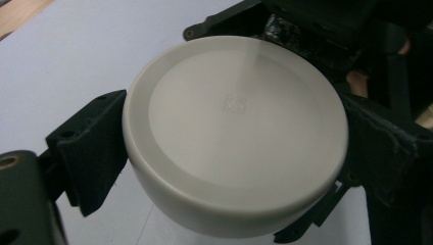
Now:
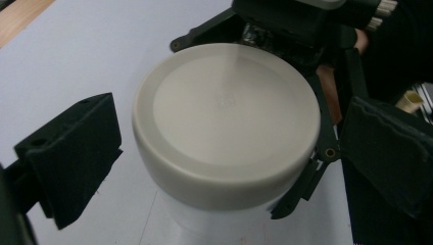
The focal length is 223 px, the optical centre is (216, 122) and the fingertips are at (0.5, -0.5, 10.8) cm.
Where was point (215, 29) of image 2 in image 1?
[235, 19]
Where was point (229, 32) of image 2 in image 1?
[250, 24]
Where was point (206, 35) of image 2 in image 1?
[224, 25]
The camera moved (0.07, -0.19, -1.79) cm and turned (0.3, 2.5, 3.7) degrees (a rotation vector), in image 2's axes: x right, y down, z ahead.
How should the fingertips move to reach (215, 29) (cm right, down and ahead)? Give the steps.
In image 1: (235, 19)
Lens distortion: small
With the camera's turn undone = (235, 19) rotated by (-0.3, -2.5, -3.7) degrees = (219, 20)
Parallax in y = 20 − 29 = -9 px, too small to triangulate
Estimated depth ≈ 16.0 cm
Right of the camera = (x − centre x) × depth / focal length = (215 − 216) × 16.0 / 223 = -0.1 cm
Down from the camera = (y − centre y) × depth / focal length = (29 − 122) × 16.0 / 223 = -6.7 cm
From the fingertips = (right, down, depth) − fingertips = (-0.1, -6.7, 16.0) − (0.5, -0.5, 10.8) = (-0.6, -6.2, 5.2) cm
Between the fingers? no
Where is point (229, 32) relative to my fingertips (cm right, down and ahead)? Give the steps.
In image 1: (250, 24)
Lens distortion: small
With the camera's turn undone = (250, 24) rotated by (-0.3, -2.5, -3.7) degrees = (234, 24)
Parallax in y = 24 − 32 = -8 px, too small to triangulate
Estimated depth ≈ 16.3 cm
Right of the camera = (x − centre x) × depth / focal length = (229 − 216) × 16.3 / 223 = 1.0 cm
Down from the camera = (y − centre y) × depth / focal length = (32 − 122) × 16.3 / 223 = -6.6 cm
From the fingertips = (right, down, depth) − fingertips = (1.0, -6.6, 16.3) − (0.5, -0.5, 10.8) = (0.5, -6.1, 5.5) cm
Between the fingers? no
